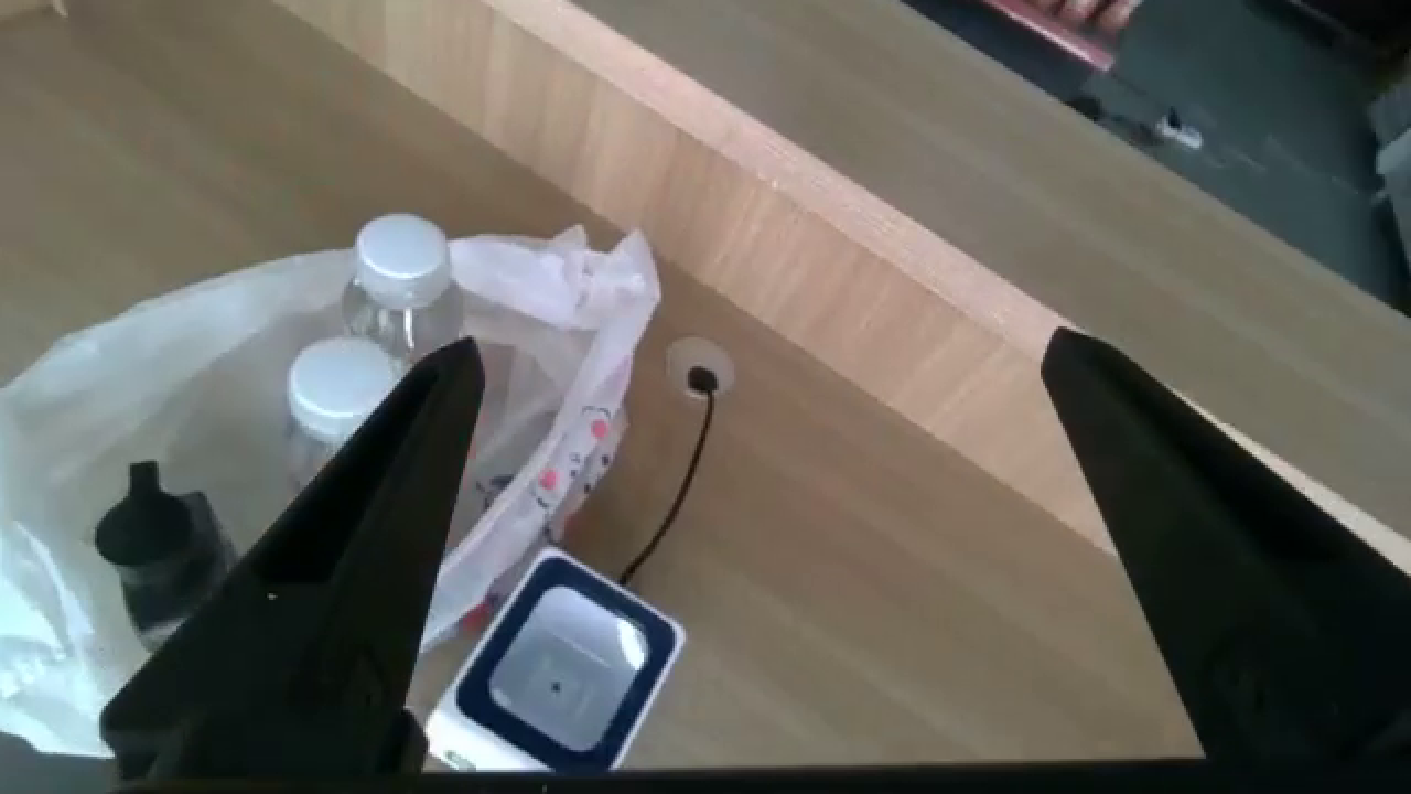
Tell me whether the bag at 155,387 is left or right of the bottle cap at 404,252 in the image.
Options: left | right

left

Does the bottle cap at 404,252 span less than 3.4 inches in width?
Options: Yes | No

Yes

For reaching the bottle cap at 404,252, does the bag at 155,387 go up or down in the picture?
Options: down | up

up

